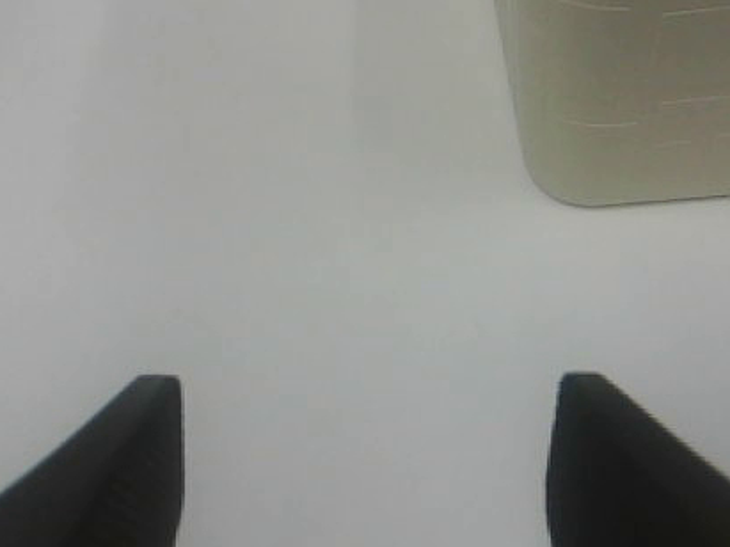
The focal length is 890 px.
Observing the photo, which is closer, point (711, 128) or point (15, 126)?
point (711, 128)

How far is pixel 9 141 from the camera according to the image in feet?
1.474

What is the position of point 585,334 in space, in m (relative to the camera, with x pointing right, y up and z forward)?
(0.088, -0.024, 0.358)

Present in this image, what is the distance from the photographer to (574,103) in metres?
0.343

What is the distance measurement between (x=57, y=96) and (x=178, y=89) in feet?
0.211

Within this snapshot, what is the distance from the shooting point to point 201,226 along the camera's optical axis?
1.335ft

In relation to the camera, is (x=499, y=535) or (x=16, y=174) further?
(x=16, y=174)

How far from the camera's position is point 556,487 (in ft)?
0.395

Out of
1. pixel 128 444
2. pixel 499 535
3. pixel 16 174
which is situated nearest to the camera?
pixel 128 444

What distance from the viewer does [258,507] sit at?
0.328 metres

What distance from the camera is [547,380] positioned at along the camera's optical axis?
347 millimetres

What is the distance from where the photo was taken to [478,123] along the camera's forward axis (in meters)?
0.431

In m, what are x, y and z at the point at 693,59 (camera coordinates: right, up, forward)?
(0.119, 0.078, 0.320)

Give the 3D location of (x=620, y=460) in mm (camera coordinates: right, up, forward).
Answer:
(27, -20, 97)

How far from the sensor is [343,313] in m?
0.373

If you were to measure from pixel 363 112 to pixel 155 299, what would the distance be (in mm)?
140

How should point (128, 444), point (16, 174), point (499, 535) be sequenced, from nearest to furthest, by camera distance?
point (128, 444) < point (499, 535) < point (16, 174)

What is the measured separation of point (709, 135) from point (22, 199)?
1.019 ft

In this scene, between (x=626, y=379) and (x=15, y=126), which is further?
(x=15, y=126)

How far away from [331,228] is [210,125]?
9.5 cm

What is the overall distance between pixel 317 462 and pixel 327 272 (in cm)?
8.6

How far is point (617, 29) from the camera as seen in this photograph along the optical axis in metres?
0.308
